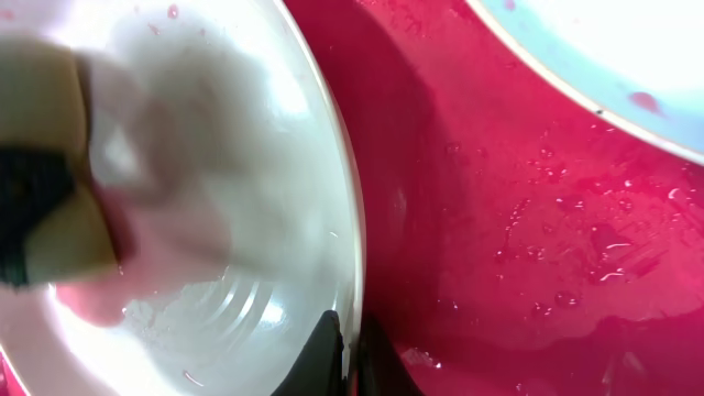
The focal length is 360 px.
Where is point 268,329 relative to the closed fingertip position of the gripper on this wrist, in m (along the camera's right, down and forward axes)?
(-0.025, 0.008, 0.019)

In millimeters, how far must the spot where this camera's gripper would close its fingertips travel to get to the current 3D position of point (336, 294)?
10

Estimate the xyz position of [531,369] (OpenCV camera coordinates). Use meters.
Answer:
(0.045, 0.043, 0.087)

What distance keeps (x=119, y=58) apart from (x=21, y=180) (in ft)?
0.180

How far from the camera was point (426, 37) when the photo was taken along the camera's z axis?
89 millimetres

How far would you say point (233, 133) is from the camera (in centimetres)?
10.9

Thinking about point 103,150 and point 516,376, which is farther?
point 103,150

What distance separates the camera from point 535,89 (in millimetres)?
81

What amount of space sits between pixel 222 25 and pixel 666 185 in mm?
119

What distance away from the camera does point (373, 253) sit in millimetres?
100

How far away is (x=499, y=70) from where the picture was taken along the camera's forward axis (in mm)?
84

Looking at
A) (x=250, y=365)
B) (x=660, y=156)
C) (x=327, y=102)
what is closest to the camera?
(x=660, y=156)

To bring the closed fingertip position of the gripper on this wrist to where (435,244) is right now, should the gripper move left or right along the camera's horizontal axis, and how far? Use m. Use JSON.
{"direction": "right", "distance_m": 0.023}

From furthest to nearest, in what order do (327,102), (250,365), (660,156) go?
(250,365) → (327,102) → (660,156)

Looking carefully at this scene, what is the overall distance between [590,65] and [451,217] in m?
0.044

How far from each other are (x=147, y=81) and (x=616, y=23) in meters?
0.132

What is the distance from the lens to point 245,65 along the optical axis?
0.342 feet

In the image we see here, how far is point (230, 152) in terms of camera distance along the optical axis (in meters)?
0.111

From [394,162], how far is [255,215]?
0.150 feet

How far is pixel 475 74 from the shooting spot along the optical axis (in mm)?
86

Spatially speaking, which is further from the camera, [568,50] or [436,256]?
[436,256]

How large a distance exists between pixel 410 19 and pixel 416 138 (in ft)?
0.099

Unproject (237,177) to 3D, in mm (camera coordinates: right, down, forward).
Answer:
(-35, -6, 111)

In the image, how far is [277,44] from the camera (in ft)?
0.327

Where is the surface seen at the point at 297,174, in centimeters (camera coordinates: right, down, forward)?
(-1.5, -0.6, 10.2)

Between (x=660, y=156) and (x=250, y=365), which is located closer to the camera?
(x=660, y=156)

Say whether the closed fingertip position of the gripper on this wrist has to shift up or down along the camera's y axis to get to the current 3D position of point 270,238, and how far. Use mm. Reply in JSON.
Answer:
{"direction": "up", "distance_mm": 22}
